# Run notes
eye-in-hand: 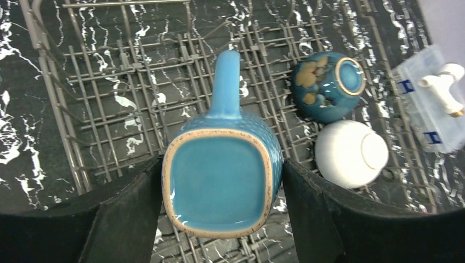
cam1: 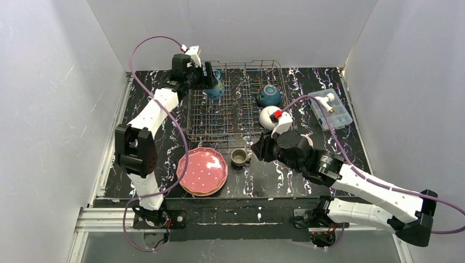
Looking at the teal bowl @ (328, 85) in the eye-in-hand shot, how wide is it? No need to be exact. 0.11 m
